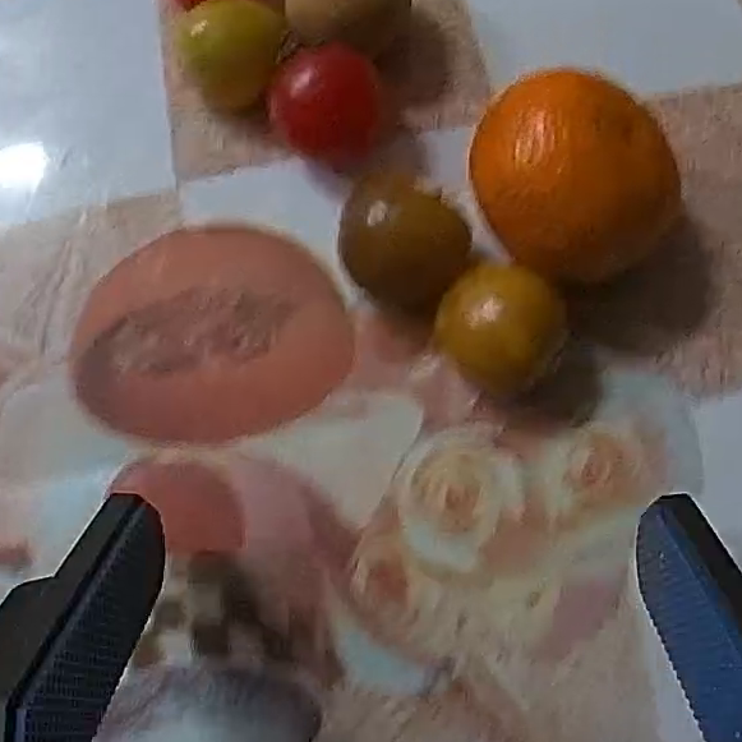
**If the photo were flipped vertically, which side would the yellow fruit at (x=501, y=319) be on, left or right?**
Right.

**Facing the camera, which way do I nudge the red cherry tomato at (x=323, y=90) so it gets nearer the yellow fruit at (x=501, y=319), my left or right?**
Left.

